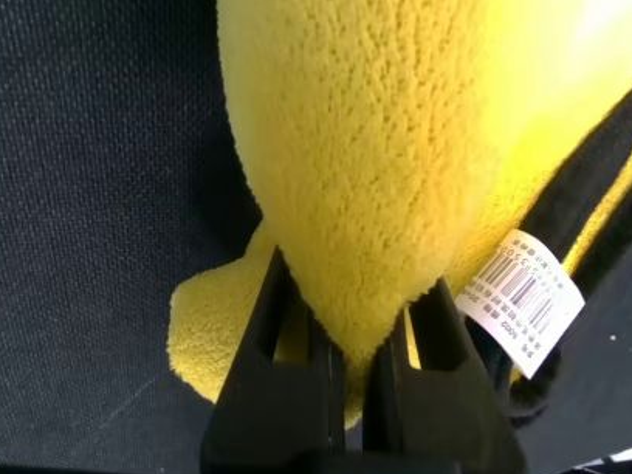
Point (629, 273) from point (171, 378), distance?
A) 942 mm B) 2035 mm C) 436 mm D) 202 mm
D) 202 mm
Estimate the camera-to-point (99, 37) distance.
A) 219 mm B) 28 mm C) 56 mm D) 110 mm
D) 110 mm
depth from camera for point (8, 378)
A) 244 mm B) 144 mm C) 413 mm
B) 144 mm
